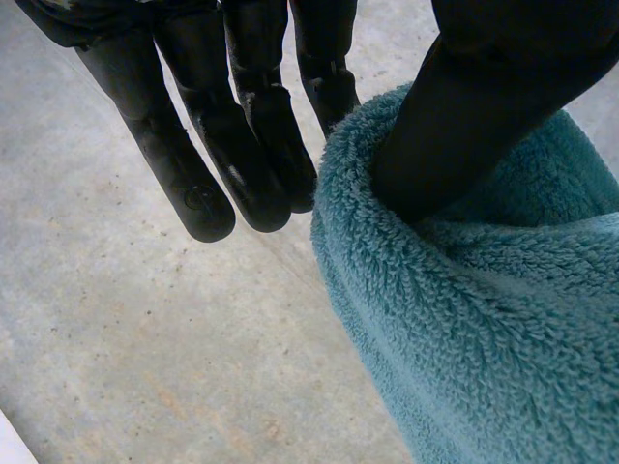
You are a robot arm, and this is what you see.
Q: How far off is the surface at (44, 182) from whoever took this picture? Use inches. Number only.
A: 34.1
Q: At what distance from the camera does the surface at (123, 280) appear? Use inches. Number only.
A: 30.9
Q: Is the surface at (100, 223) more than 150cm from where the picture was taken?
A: no
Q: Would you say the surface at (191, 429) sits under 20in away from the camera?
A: no
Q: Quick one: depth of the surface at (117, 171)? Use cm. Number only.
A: 87.6
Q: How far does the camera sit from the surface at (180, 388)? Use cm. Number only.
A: 71.4
